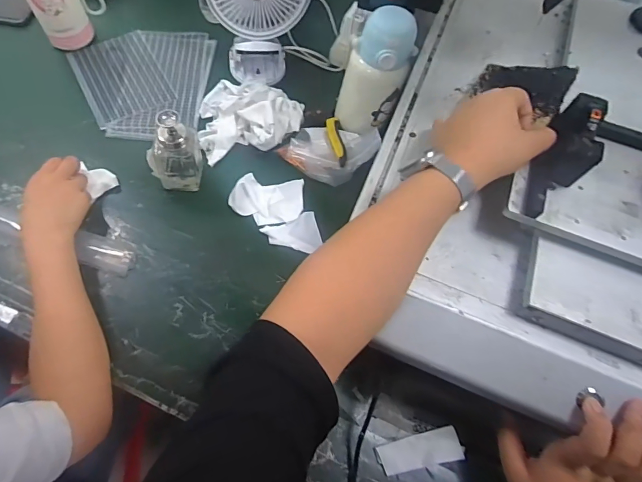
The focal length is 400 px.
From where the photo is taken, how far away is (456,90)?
0.509 meters

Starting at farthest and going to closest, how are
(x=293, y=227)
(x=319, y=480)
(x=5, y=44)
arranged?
(x=5, y=44) > (x=293, y=227) > (x=319, y=480)

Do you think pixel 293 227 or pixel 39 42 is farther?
pixel 39 42

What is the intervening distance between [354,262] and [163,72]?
19.81 inches

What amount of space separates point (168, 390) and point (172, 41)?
0.570m

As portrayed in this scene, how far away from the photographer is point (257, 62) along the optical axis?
678mm

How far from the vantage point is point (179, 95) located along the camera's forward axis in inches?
24.44

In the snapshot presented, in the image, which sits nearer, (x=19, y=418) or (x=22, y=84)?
(x=19, y=418)

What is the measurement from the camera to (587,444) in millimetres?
350

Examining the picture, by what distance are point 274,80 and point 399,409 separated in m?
0.525

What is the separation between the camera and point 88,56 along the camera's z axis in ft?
2.104

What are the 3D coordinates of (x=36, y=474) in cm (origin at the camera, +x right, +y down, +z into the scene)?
(-25.1, 20.7, 33.0)

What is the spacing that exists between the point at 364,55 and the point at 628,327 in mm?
413

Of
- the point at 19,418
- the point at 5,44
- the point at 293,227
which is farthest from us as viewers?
the point at 5,44

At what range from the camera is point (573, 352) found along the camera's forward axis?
0.365 meters

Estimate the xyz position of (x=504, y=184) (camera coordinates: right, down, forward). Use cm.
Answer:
(18.0, -5.7, 41.6)

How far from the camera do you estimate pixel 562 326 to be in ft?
1.196

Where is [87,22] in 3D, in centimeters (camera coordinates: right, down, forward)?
(-38.6, -36.1, 62.3)

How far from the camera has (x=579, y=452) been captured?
1.164ft

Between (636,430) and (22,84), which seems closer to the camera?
(636,430)

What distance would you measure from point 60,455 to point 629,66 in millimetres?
748

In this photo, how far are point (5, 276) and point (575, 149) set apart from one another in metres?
0.632

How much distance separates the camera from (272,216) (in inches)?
21.71
